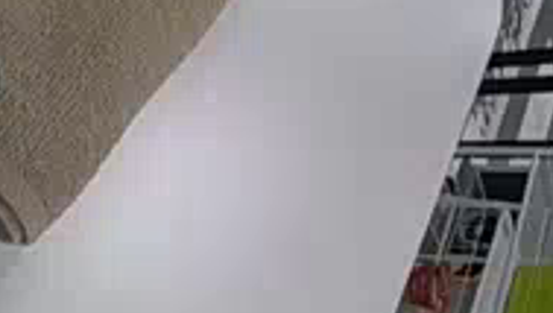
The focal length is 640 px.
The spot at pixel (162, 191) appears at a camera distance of 33.8 centimeters.
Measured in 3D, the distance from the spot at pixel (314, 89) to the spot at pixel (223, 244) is 14.4 centimeters.
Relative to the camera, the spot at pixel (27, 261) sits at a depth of 26.8 centimeters.
